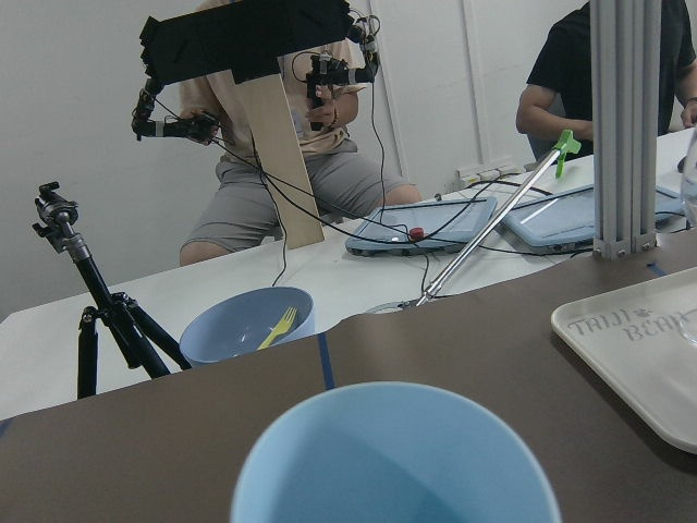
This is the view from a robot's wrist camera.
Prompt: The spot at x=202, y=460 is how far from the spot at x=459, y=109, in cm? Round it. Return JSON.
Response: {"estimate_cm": 229}

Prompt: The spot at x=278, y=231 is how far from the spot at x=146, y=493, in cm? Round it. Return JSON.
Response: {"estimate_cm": 105}

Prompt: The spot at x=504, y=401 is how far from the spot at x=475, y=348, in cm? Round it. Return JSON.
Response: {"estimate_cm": 9}

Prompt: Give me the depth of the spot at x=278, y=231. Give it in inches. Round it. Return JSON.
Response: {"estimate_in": 58}

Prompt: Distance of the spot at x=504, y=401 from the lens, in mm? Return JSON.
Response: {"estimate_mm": 454}

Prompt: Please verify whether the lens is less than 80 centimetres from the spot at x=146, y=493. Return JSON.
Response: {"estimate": true}

